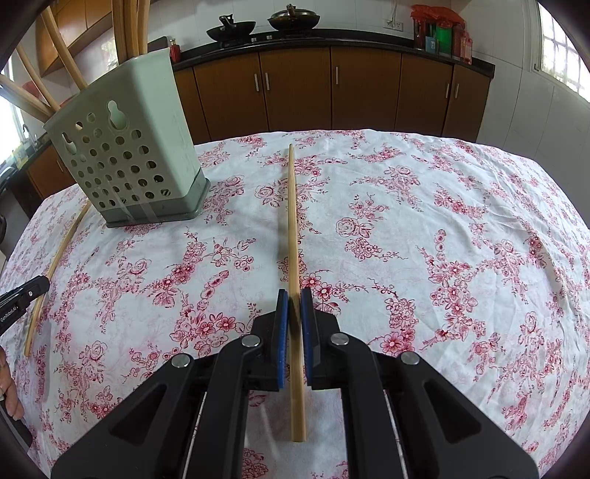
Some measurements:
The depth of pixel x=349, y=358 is 3 inches.
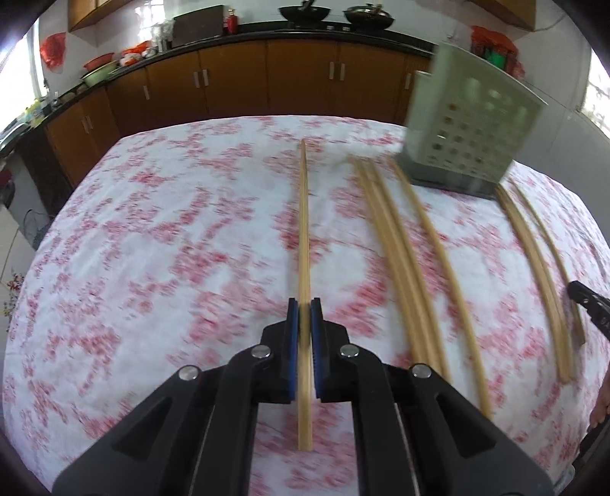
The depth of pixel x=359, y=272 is 6 inches.
